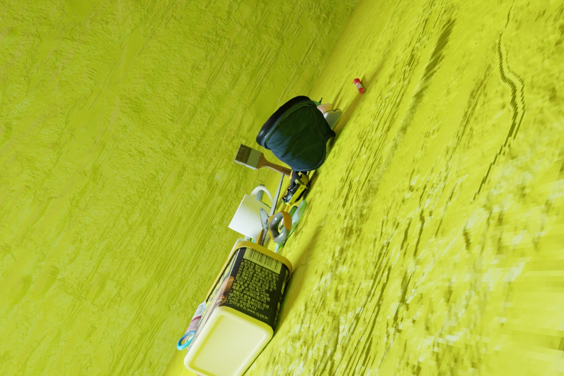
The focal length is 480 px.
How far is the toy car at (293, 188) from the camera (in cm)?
82.7
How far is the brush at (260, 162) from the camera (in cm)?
95.6
